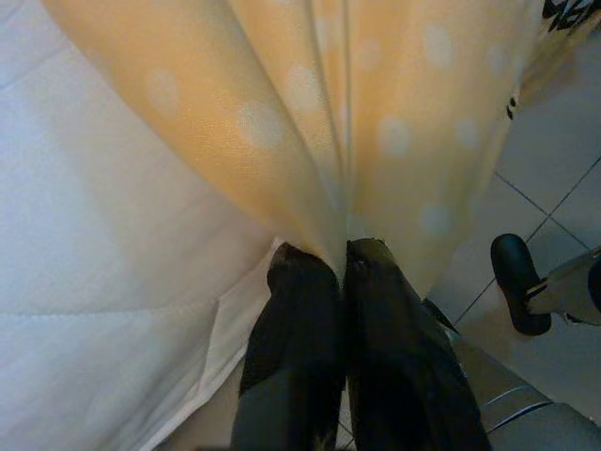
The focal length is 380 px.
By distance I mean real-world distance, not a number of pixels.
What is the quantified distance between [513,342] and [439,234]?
0.66 m

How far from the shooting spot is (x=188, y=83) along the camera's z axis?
7.1 centimetres

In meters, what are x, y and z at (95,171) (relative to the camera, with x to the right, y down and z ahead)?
(-0.081, -0.022, 0.148)

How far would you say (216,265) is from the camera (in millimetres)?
177

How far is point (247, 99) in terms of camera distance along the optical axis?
0.07m

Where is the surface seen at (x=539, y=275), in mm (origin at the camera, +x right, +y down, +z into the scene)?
(416, 86, 674)

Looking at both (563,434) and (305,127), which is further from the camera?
(563,434)

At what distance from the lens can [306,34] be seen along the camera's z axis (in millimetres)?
84

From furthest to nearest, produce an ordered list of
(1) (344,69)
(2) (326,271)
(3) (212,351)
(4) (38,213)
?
(3) (212,351), (4) (38,213), (1) (344,69), (2) (326,271)

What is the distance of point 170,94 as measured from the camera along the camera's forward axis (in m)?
0.07

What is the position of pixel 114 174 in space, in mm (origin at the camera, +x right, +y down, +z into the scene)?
(-74, -21, 149)

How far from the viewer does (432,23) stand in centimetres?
10.2

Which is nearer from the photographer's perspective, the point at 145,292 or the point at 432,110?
the point at 432,110

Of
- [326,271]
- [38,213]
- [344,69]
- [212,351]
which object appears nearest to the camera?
[326,271]

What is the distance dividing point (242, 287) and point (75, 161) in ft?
0.31

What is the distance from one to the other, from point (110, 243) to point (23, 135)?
0.170 feet

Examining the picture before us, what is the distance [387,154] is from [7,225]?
144 millimetres

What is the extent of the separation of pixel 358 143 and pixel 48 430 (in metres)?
0.18

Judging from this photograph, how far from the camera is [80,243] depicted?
15.0 centimetres

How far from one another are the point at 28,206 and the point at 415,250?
14.3 cm

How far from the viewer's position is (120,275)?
6.17 inches

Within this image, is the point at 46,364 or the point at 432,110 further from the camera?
the point at 46,364

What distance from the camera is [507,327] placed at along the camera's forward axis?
65.4 centimetres
